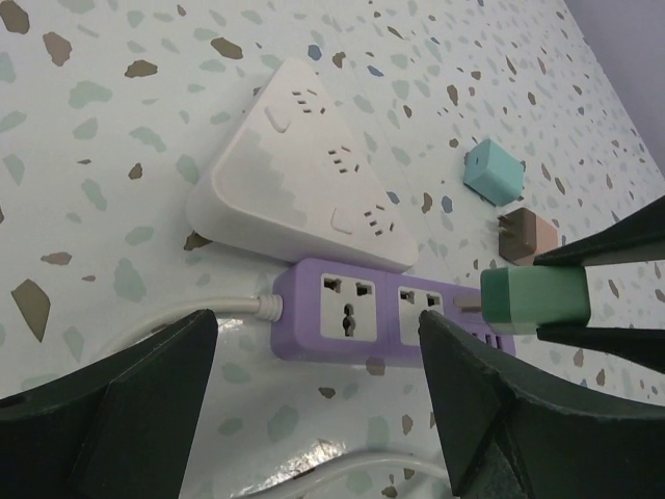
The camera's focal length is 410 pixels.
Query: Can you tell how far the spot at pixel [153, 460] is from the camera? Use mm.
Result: 97 millimeters.
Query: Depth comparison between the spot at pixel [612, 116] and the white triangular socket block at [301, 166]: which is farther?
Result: The spot at pixel [612, 116].
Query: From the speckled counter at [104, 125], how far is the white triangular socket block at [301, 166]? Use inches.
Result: 4.2 inches.
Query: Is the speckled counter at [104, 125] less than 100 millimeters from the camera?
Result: No.
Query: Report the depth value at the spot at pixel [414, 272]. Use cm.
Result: 28.5 centimeters.
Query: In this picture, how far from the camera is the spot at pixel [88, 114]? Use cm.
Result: 20.9 centimeters.
